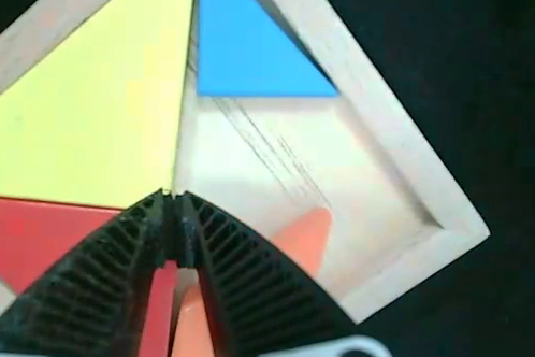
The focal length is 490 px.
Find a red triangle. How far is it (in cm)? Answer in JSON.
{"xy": [17, 236], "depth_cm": 13.5}
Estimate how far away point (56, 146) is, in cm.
12.9
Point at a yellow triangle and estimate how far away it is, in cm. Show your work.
Position in the image: (82, 132)
Edge pixels: (49, 55), (162, 186)
Size in the image = √((162 − 49)² + (186 − 55)²) = 173 px
True size ≈ 4.5 cm
Depth = focal length × true size / size in the image = 490 × 4.5 / 173 = 12.7 cm
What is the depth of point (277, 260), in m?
0.10
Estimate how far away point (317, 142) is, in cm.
13.4
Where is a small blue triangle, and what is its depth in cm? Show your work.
Position in the image: (247, 55)
Edge pixels: (197, 84), (271, 18)
Size in the image = √((271 − 197)² + (84 − 18)²) = 99 px
True size ≈ 2.5 cm
Depth = focal length × true size / size in the image = 490 × 2.5 / 99 = 12.4 cm
